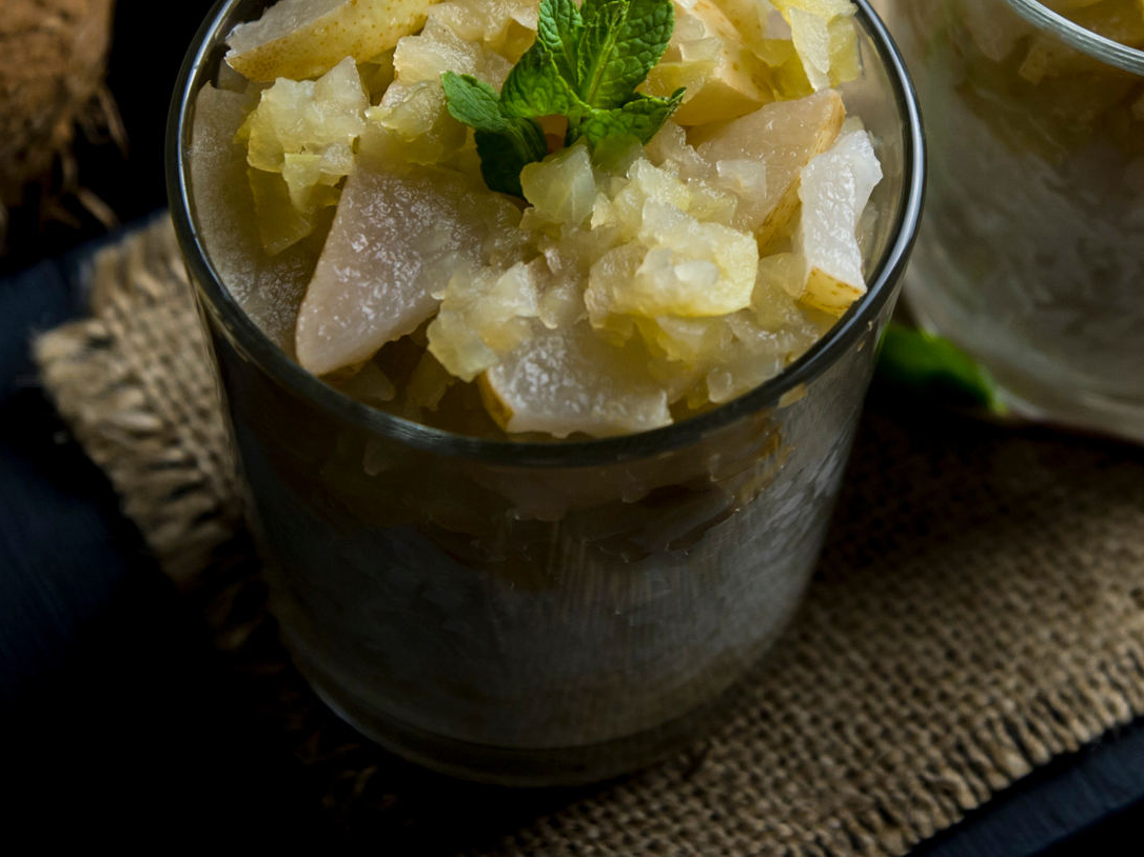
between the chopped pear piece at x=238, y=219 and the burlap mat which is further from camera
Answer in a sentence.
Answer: Measured from the camera, the farther of the chopped pear piece at x=238, y=219 and the burlap mat is the burlap mat.
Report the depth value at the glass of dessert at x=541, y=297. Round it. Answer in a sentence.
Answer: The estimated depth of the glass of dessert at x=541, y=297 from the camera is 29 cm.
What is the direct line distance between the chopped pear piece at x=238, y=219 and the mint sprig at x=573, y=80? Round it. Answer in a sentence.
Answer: The Euclidean distance from the chopped pear piece at x=238, y=219 to the mint sprig at x=573, y=80 measures 4 cm.
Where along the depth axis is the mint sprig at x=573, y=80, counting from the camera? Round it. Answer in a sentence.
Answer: The mint sprig at x=573, y=80 is at a depth of 30 cm.
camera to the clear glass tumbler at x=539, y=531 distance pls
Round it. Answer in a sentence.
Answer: In this image, the depth of the clear glass tumbler at x=539, y=531 is roughly 30 cm.
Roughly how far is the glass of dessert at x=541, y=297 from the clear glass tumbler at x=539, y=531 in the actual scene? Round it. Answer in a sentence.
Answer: The distance separating the glass of dessert at x=541, y=297 and the clear glass tumbler at x=539, y=531 is roughly 3 cm.
